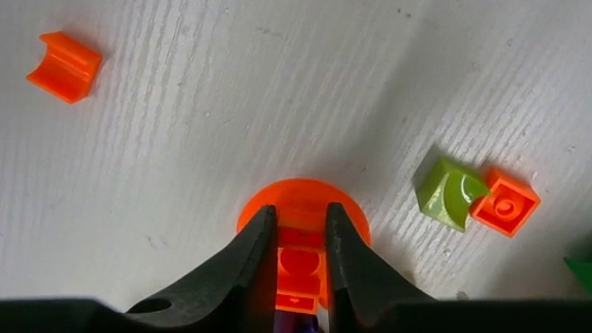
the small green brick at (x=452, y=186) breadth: 1.6 centimetres.
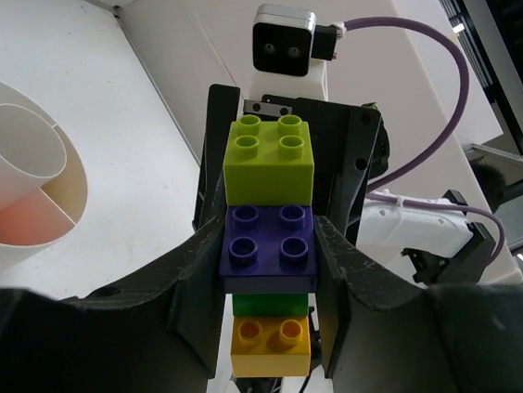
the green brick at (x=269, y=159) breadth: 3.1 centimetres.
